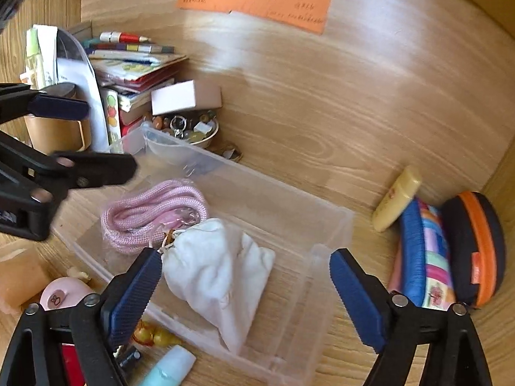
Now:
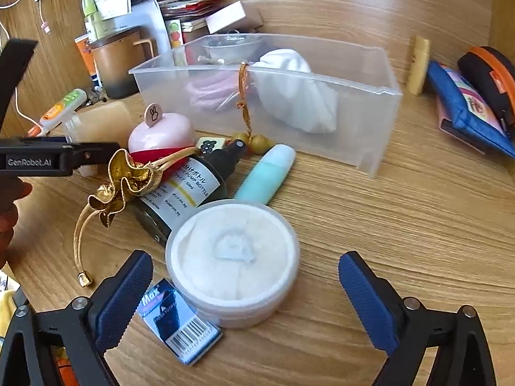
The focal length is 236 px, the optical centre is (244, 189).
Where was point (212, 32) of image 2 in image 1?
[155, 113]
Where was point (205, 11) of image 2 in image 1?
[148, 88]
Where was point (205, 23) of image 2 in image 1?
[149, 98]
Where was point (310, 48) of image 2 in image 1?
[258, 188]
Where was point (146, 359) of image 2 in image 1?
out of view
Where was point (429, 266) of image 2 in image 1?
out of view
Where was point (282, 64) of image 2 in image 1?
[195, 271]
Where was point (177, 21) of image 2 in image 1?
[114, 94]
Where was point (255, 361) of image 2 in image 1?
out of view
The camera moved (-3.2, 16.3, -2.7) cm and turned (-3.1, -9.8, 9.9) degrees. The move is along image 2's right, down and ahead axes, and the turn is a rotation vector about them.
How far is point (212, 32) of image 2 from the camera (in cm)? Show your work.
In image 1: (155, 113)
Lens distortion: too large to triangulate
Estimated depth: about 32.8 cm
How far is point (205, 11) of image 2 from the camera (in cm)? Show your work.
In image 1: (148, 88)
Lens distortion: too large to triangulate
Estimated depth: about 30.4 cm
